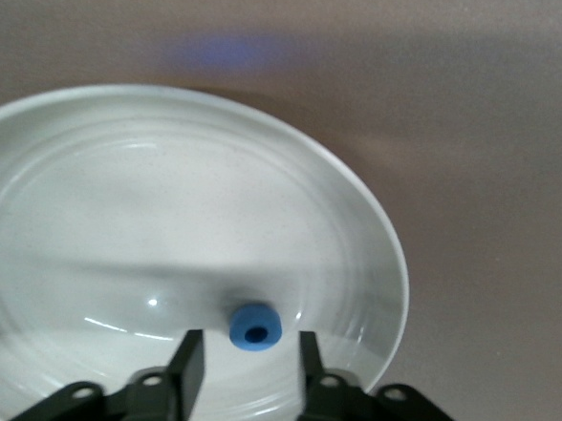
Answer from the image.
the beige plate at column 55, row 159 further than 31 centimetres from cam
No
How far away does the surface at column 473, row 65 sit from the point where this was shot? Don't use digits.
Thirteen centimetres
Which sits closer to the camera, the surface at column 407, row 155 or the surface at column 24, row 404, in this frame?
The surface at column 407, row 155
